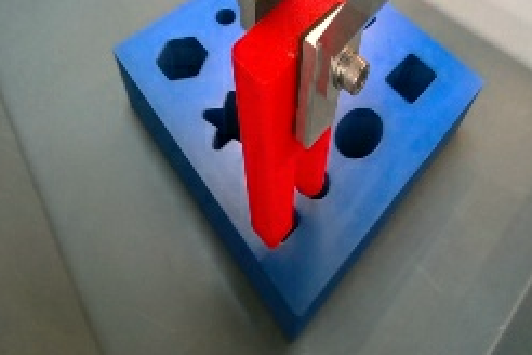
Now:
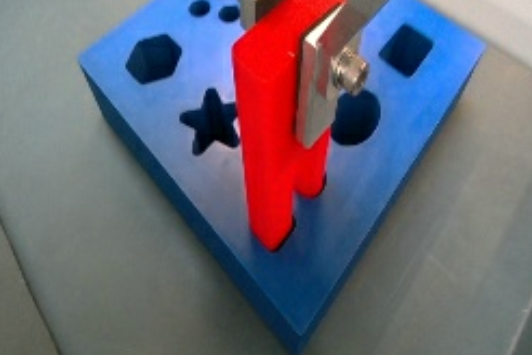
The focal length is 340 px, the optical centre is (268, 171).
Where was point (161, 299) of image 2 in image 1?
[174, 274]
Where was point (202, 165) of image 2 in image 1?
[220, 158]
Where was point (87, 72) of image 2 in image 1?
[121, 63]
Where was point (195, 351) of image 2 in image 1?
[202, 324]
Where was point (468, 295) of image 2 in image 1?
[451, 306]
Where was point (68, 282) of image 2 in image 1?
[92, 248]
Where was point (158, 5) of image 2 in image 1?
[188, 9]
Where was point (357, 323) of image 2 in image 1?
[349, 318]
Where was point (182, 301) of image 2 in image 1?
[193, 279]
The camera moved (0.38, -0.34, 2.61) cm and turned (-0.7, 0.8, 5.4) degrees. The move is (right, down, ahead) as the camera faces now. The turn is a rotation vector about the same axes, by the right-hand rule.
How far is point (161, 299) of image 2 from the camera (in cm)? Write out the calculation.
Match in image 1: (174, 274)
Lens distortion: small, but non-square pixels can throw off triangulation
Depth by eye: about 23.0 cm
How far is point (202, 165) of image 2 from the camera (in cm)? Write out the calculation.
Match in image 1: (220, 158)
Lens distortion: small
Corrected for the turn = (220, 158) rotated by (0.7, -0.8, -5.4) degrees = (214, 159)
Disparity in x = 214 - 202 = 12 px
Pixels from centre = 214 - 268 = -54 px
Depth = (focal length * move right - pixels from centre * move ahead) / disparity = (340 * 0.38 - (-54) * 2.61) / 12 = (129.2 - (-140.94)) / 12 = 270.14 / 12 = 22.5 cm
